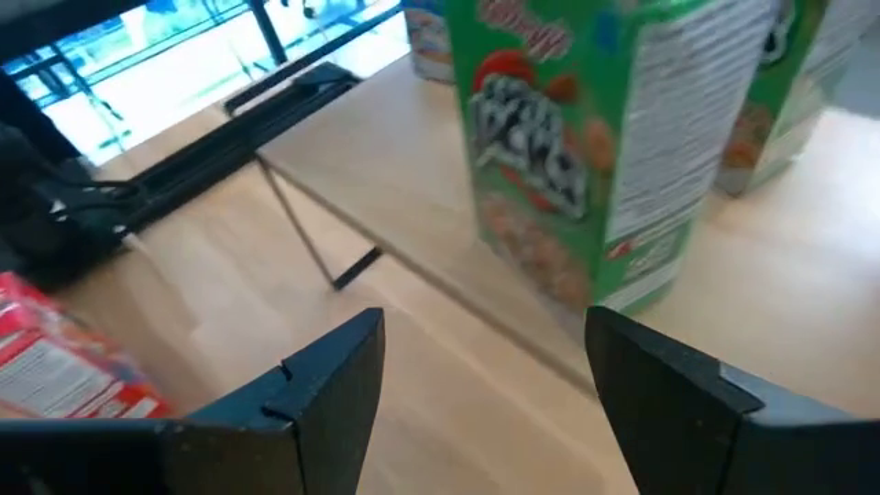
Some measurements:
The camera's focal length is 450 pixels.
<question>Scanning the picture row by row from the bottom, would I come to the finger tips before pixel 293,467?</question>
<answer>no</answer>
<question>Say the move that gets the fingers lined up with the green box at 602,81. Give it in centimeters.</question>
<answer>right 2 and up 6</answer>
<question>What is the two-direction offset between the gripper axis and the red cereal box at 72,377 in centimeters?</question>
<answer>left 24 and down 11</answer>
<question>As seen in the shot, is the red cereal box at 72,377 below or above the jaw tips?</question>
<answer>below</answer>
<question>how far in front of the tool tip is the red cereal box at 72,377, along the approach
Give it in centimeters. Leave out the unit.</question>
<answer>12</answer>
